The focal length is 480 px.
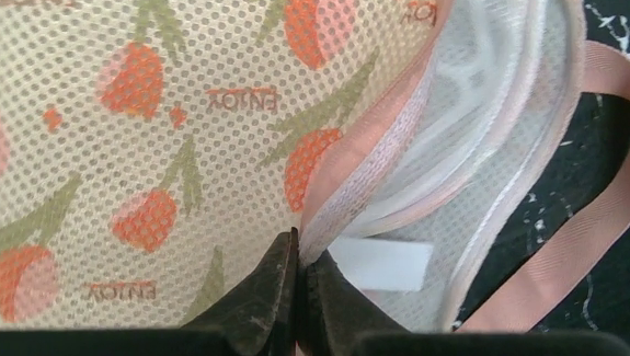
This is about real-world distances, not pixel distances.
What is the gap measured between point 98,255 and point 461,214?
13.4 centimetres

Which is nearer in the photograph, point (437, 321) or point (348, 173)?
point (348, 173)

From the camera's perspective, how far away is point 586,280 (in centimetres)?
21.1

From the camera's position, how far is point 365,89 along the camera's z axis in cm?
15.7

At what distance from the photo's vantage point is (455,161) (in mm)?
172

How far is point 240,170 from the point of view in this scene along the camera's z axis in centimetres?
16.2

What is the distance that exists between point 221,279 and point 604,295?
172 mm

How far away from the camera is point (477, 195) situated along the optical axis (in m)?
0.179

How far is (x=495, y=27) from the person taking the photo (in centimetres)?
16.1

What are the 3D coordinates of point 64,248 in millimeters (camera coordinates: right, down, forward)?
(-88, 25, 163)

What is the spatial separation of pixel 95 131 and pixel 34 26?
0.122 feet

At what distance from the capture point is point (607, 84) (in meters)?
0.181

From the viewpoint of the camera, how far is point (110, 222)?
0.163 meters

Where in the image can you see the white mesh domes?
[497,106]

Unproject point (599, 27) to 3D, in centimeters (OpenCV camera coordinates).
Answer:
(10.6, -5.6, 17.7)

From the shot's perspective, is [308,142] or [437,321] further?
[437,321]

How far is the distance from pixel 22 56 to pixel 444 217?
15.6 cm

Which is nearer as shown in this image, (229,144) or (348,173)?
(348,173)
